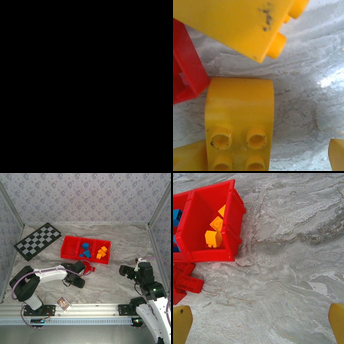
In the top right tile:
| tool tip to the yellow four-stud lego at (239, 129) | 3.2 cm. |
